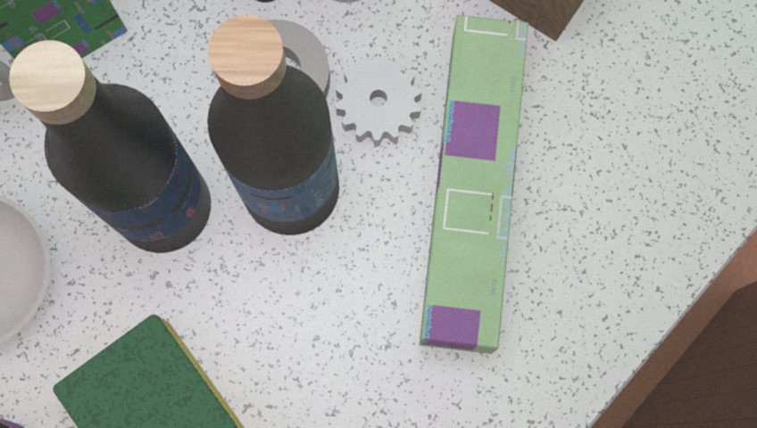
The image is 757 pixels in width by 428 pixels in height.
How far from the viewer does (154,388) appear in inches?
22.89

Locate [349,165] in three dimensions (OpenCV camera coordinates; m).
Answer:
(-0.018, -0.030, 0.648)

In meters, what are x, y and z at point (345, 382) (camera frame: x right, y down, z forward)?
(-0.019, 0.100, 0.619)

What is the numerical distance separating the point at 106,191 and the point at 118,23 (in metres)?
0.193

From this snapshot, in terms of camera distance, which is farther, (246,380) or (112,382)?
(246,380)

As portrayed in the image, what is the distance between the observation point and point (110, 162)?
1.566 feet

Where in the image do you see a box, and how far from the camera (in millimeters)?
(475, 186), 606 millimeters

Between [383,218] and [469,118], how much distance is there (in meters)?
0.082

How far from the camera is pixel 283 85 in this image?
442 mm

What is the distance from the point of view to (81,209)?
64.2 centimetres

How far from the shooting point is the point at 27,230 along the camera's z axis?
625 millimetres

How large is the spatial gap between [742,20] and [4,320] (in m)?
0.494

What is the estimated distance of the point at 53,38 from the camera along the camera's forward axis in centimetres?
62.0

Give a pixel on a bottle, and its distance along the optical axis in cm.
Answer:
(271, 129), 47.1 cm

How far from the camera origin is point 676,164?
64.9 centimetres

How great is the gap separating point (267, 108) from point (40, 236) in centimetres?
23.4

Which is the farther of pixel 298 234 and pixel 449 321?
pixel 298 234

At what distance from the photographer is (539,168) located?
0.648 m
